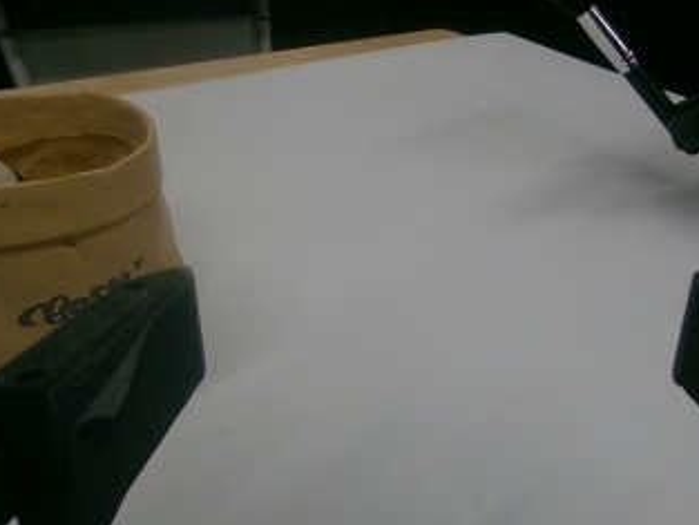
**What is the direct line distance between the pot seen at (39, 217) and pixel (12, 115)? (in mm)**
about 64 millimeters

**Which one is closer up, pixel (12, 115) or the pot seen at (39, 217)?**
the pot seen at (39, 217)

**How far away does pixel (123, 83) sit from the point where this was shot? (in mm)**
about 434 millimeters

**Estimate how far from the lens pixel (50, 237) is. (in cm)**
about 14.8 centimeters

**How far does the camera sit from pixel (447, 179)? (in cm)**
about 30.8 centimeters

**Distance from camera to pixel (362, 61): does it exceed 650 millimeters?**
no

